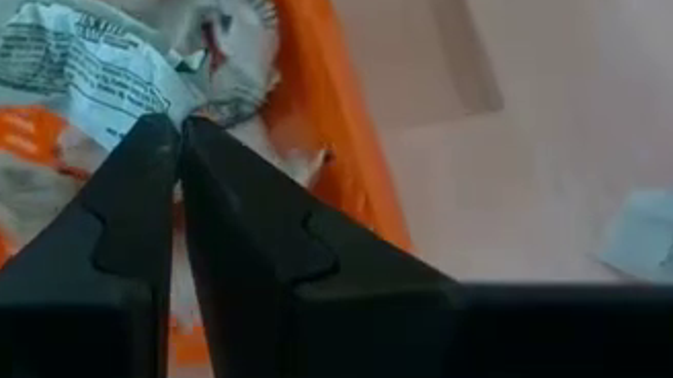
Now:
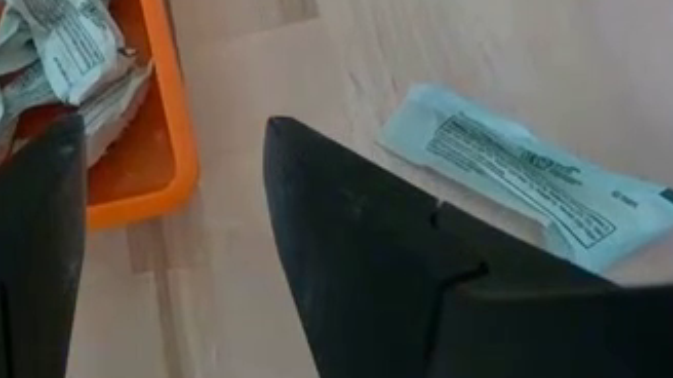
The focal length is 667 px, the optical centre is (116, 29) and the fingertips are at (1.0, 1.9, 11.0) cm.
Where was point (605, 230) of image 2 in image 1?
out of view
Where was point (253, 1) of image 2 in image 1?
[424, 89]
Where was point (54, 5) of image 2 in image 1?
[206, 99]
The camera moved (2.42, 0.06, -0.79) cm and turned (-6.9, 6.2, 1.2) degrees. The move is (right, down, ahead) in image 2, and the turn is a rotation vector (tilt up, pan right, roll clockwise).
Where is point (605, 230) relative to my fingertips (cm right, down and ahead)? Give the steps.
In image 1: out of view, so can't triangulate
Estimated depth ≈ 14.9 cm
Right of the camera ≈ 11.1 cm
Down from the camera ≈ 4.6 cm
Offset = (right, down, depth) − fingertips = (11.1, 4.6, 14.9) − (1.0, 1.9, 11.0) = (10.1, 2.7, 3.9) cm
Is that point where the fingertips would close? no
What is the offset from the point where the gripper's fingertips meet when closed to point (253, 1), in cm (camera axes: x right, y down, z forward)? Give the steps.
In image 1: (424, 89)
Lens distortion: small
Corrected for the turn = (424, 89) rotated by (6.9, -6.2, -1.2) degrees = (340, 2)
Disparity in x = 340 − 253 = 87 px
Pixels from centre = 340 − 116 = 224 px
Depth = (focal length × move right − pixels from centre × move ahead) ÷ disparity = (667 × 2.42 − 224 × (-0.79)) ÷ 87 = (1614.14 − (-176.96)) ÷ 87 = 1791.1 ÷ 87 = 20.6 cm
Right of the camera = (x − centre x) × depth ÷ focal length = (253 − 116) × 20.6 ÷ 667 = 4.2 cm
Down from the camera = (y − centre y) × depth ÷ focal length = (1 − 29) × 20.6 ÷ 667 = -0.9 cm
Offset = (right, down, depth) − fingertips = (4.2, -0.9, 20.6) − (1.0, 1.9, 11.0) = (3.2, -2.8, 9.6) cm
Is that point where the fingertips would close? no
